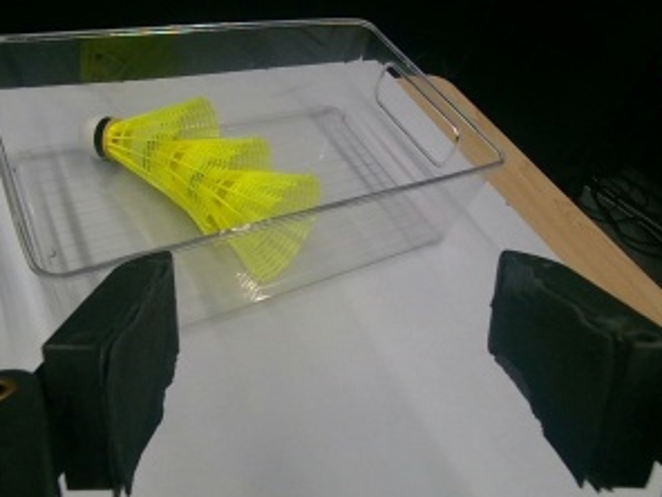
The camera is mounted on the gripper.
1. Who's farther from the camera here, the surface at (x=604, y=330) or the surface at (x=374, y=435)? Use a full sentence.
Between the surface at (x=604, y=330) and the surface at (x=374, y=435), the more distant from the lens is the surface at (x=374, y=435).
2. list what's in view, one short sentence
There's a clear plastic bin, a stack of yellow shuttlecocks, a white sheet on a wooden table, some dark cables and two black gripper jaws.
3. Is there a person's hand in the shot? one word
No
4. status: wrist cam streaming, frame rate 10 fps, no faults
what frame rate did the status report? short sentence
The status reported a frame rate of 10 fps.
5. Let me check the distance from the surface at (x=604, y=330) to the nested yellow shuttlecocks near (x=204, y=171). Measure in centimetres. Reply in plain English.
Straight-line distance, the surface at (x=604, y=330) to the nested yellow shuttlecocks near (x=204, y=171): 22.4 cm.
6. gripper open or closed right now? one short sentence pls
The gripper is open.
